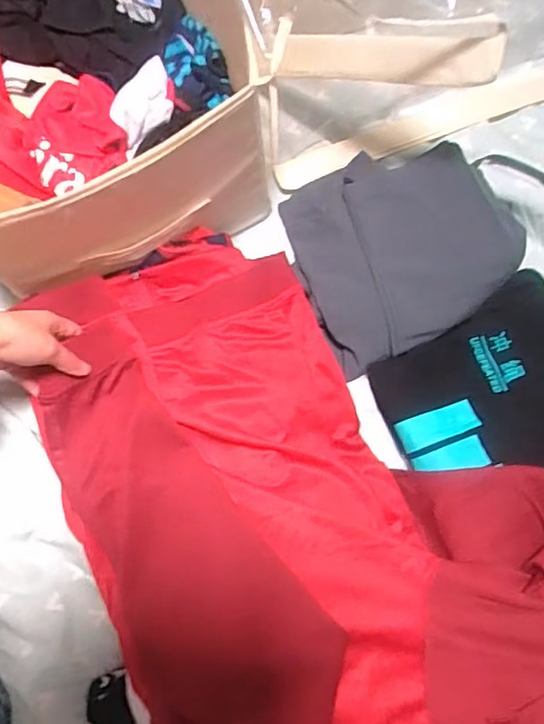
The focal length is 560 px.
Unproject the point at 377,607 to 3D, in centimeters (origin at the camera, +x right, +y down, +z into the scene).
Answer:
(10.4, 24.2, 55.4)

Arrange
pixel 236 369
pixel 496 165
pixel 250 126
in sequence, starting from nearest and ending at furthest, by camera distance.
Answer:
pixel 250 126, pixel 236 369, pixel 496 165

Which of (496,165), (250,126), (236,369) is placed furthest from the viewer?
(496,165)

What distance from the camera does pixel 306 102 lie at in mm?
727

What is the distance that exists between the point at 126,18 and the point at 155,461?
0.59m

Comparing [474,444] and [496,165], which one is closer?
[474,444]

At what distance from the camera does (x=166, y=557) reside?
563mm

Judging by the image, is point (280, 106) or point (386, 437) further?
point (280, 106)

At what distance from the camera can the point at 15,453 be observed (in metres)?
0.63

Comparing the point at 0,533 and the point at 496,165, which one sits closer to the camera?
the point at 0,533

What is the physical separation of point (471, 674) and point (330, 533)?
219mm

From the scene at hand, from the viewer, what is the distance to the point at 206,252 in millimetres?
631

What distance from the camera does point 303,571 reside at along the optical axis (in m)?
0.54

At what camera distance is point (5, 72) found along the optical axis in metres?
0.77

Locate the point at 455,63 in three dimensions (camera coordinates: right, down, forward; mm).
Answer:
(173, -281, 523)

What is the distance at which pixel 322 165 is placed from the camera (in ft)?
2.34

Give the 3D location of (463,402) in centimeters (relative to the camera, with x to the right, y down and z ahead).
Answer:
(21.5, 4.5, 62.6)

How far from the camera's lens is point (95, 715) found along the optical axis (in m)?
0.57

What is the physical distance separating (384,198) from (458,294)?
0.14m

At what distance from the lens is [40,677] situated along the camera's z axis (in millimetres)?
566

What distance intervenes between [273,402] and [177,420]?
104mm

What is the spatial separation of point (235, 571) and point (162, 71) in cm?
57.8

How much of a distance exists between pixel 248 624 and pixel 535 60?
0.83 metres
